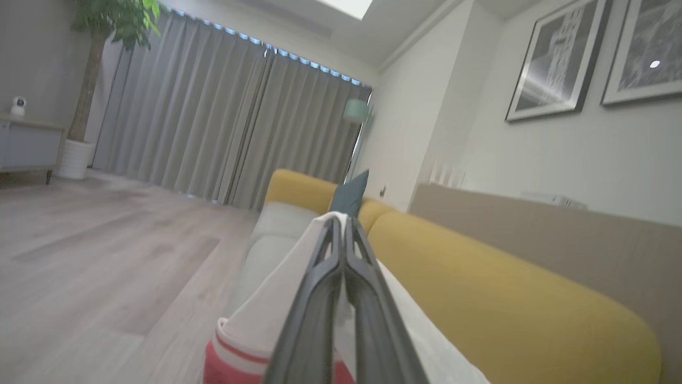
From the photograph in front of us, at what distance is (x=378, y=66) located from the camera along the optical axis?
3.48 meters

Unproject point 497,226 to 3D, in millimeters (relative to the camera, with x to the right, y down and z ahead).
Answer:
(653, 95, 1075)

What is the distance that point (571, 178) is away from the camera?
1075 millimetres

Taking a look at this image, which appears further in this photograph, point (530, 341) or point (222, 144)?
point (222, 144)

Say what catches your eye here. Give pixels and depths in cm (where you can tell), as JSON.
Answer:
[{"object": "rounded mustard-yellow backrest", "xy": [480, 278], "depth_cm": 71.3}, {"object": "teal pillow", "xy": [349, 194], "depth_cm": 183.2}, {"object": "garment", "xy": [267, 303]}]

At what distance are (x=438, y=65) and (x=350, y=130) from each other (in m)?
1.79

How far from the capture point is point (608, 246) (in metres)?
0.69

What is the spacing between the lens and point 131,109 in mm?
3000

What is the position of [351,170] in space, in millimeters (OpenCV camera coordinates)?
(145, -439, 3498)

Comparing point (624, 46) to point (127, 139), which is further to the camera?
point (127, 139)

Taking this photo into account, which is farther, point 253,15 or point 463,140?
point 253,15

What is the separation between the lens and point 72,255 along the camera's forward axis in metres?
1.22

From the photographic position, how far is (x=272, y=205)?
2308 millimetres

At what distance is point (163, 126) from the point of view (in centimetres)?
310.0

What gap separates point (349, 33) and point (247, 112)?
154.9cm

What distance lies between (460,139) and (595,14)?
0.88 m

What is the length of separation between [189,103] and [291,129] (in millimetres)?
1253

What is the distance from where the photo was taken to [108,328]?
2.900 feet
